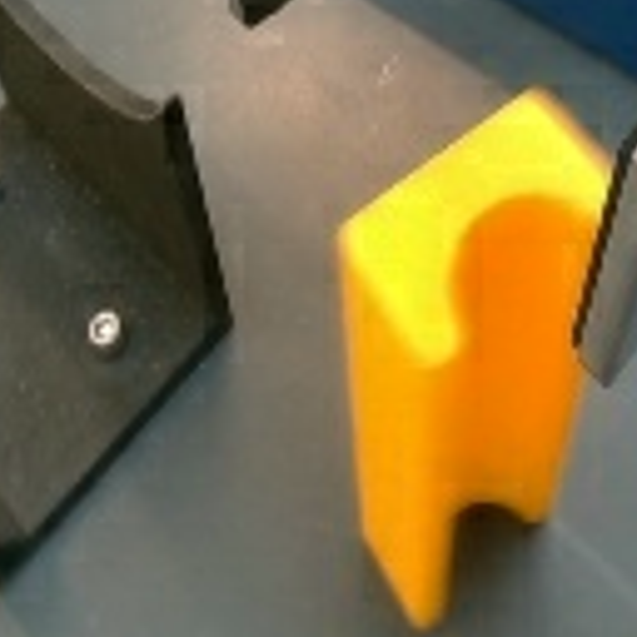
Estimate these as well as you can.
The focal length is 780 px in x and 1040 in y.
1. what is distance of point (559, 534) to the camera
approx. 21.5 centimetres
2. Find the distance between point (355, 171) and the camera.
approx. 28.0 centimetres
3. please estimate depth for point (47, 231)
approx. 27.1 centimetres
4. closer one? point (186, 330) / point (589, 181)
point (589, 181)
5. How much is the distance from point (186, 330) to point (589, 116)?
approx. 15.8 centimetres
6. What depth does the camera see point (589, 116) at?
approx. 28.2 centimetres
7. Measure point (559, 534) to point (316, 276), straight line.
approx. 10.0 centimetres
